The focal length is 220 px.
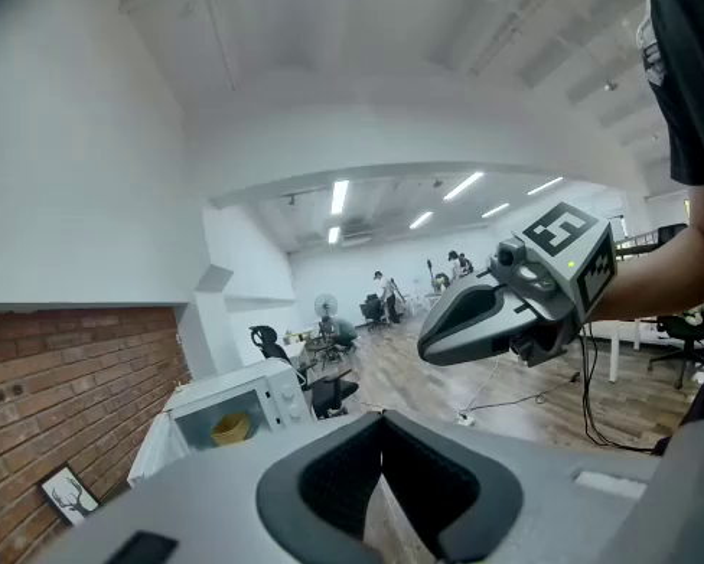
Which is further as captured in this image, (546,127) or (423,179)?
(423,179)

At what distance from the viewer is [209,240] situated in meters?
1.382

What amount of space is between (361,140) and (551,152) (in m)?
2.576

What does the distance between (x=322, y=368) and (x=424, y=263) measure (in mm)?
3647

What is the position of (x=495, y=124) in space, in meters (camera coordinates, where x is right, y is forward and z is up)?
(1.501, 1.817, 1.784)

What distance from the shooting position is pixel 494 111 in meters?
1.820

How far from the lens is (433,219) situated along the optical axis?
5164 mm

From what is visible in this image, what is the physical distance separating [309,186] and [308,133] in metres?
0.430

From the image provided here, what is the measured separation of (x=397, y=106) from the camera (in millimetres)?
1684

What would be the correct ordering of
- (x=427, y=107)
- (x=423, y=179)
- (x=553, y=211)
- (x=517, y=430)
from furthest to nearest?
(x=423, y=179), (x=427, y=107), (x=517, y=430), (x=553, y=211)

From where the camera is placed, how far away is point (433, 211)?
16.439 feet

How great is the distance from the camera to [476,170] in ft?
6.458

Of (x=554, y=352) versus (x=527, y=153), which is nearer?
(x=554, y=352)

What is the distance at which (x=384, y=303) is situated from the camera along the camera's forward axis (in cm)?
546.5

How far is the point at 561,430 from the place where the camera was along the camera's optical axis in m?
0.837

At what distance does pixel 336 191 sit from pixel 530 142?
9.269ft

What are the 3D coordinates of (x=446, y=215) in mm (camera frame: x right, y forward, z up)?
(2330, 5060, 1711)

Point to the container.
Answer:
[230,429]
